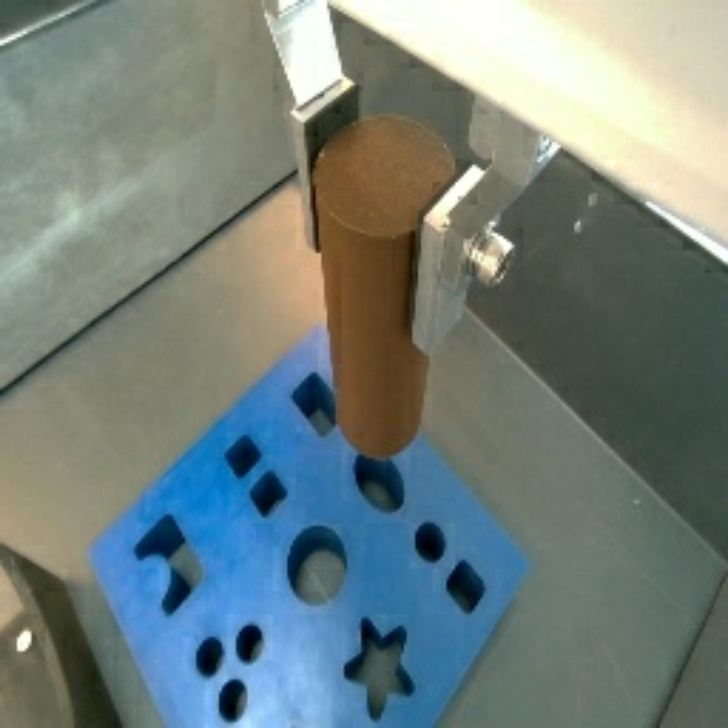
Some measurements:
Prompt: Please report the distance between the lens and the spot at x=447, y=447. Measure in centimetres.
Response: Depth: 40.6cm.

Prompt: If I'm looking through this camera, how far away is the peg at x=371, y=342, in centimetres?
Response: I'd estimate 14.0cm.

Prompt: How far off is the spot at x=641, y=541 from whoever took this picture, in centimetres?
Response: It's 37.0cm away.

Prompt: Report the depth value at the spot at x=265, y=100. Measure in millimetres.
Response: About 548mm.

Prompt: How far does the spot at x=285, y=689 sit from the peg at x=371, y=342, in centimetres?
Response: About 22.1cm apart.

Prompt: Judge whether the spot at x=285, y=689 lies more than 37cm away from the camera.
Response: No.

